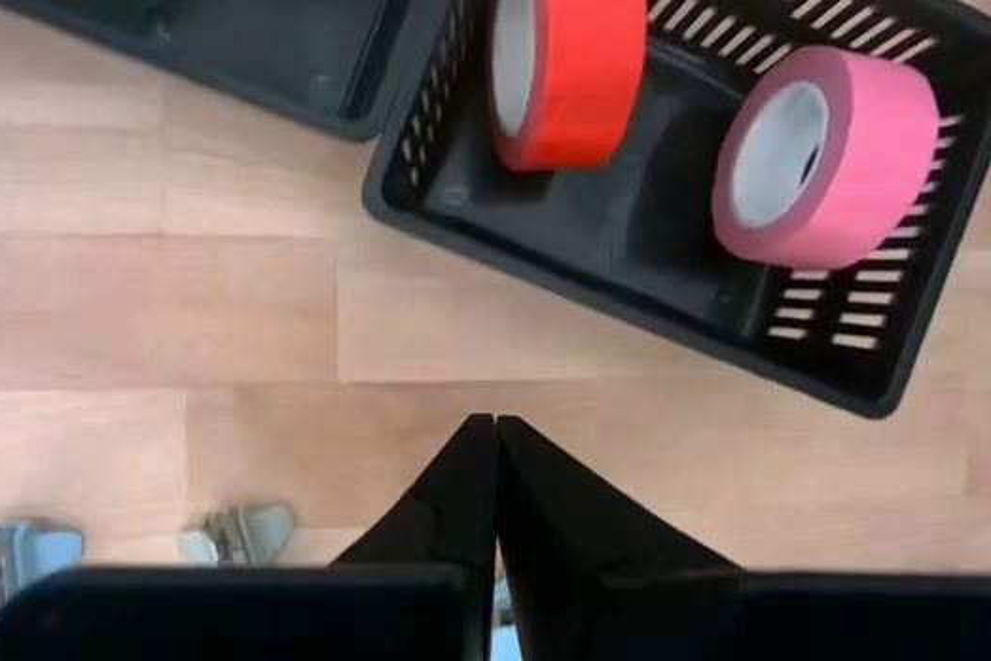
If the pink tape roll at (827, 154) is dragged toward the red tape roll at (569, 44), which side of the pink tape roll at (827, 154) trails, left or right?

right

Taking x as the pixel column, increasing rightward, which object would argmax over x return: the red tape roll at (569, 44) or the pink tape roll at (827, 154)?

the pink tape roll

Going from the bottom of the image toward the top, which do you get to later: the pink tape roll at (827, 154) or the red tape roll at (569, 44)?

the red tape roll

